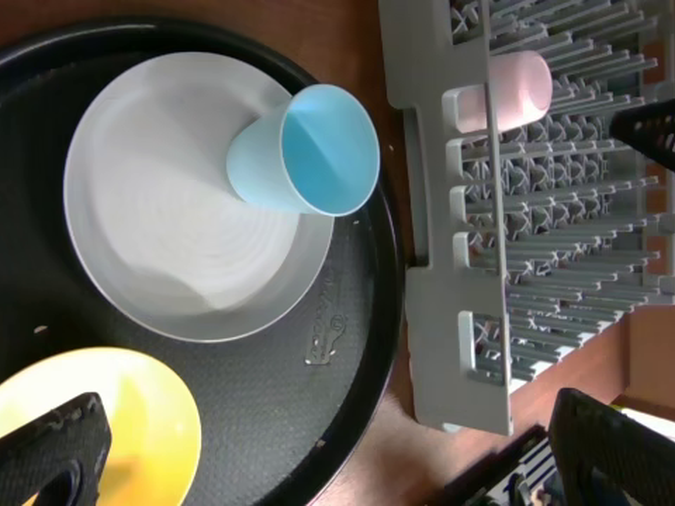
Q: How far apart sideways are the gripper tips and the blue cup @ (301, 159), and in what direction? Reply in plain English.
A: Seen from the wrist camera, the blue cup @ (301, 159) is offset from the fingertips by 2.3 cm to the left.
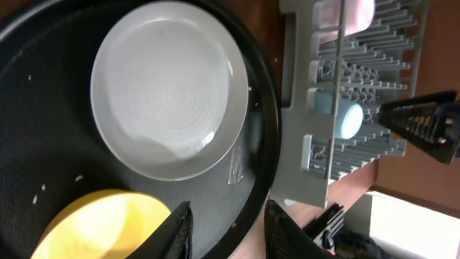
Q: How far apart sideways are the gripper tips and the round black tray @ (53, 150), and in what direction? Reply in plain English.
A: Seen from the wrist camera, the round black tray @ (53, 150) is offset from the fingertips by 15.2 cm to the left.
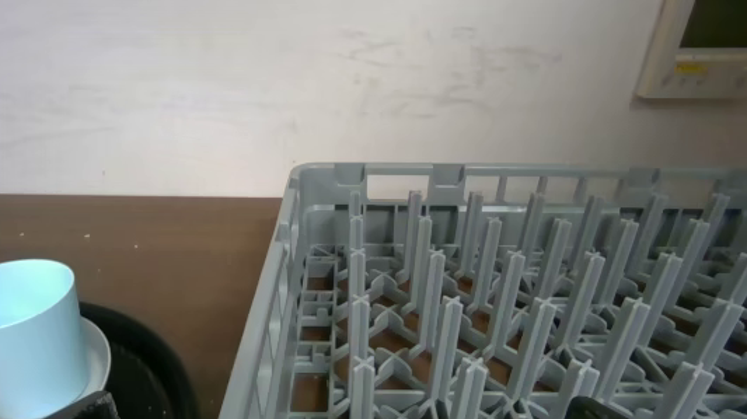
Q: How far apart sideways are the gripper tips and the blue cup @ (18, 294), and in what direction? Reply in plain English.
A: Seen from the wrist camera, the blue cup @ (18, 294) is offset from the fingertips by 21.3 cm to the left.
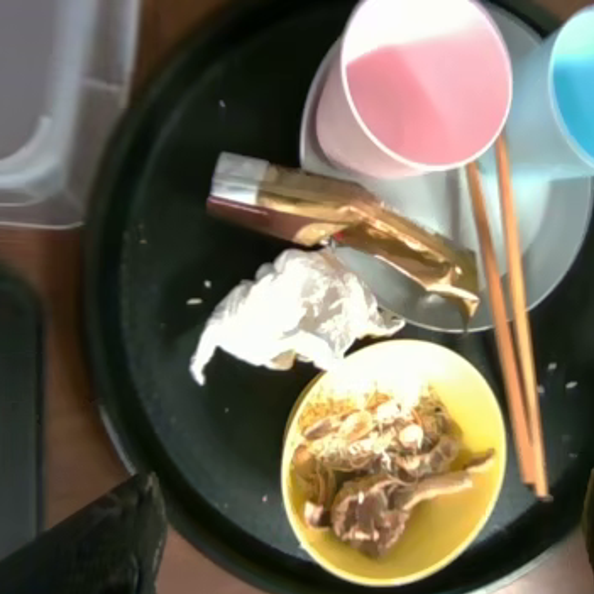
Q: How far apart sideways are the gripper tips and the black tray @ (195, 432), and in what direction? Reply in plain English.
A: Seen from the wrist camera, the black tray @ (195, 432) is offset from the fingertips by 9.1 cm to the left.
